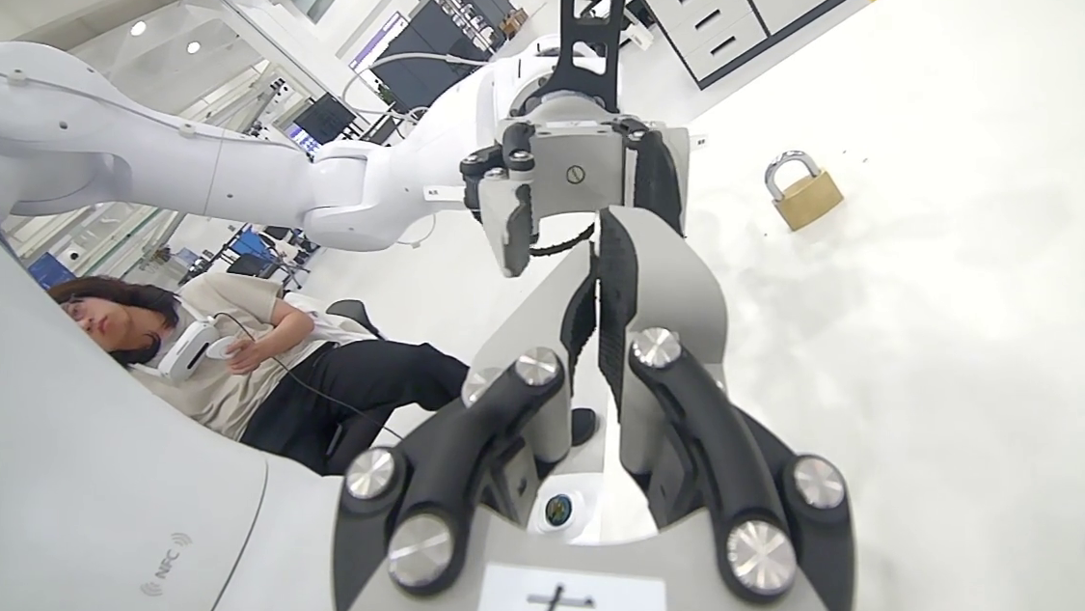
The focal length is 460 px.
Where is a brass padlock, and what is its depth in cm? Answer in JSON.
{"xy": [814, 192], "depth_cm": 34.0}
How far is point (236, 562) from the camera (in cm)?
29.3
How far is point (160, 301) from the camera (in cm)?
115.9
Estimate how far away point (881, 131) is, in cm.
36.2
